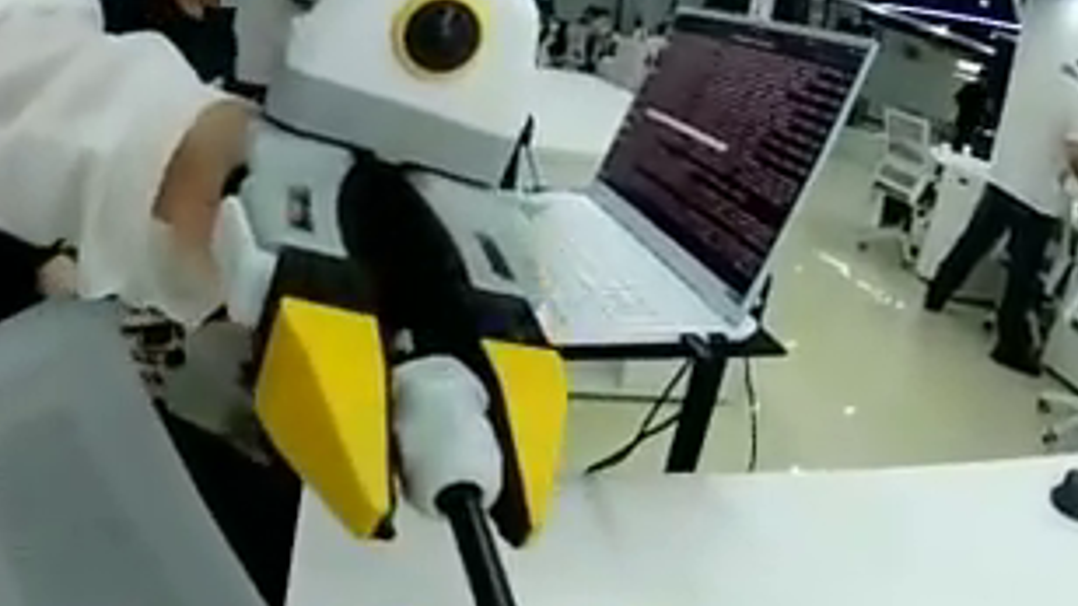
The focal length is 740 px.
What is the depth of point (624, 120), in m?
0.805
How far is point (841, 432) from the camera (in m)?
2.302
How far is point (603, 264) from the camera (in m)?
0.649
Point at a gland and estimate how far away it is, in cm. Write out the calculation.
Location: (442, 443)
Edges: (397, 442), (490, 425)
Size in the image = sqrt((490 - 397)^2 + (442 - 425)^2) = 95 px
True size: about 1.9 cm
Depth = focal length * true size / size in the image = 740 * 1.9 / 95 = 14.8 cm
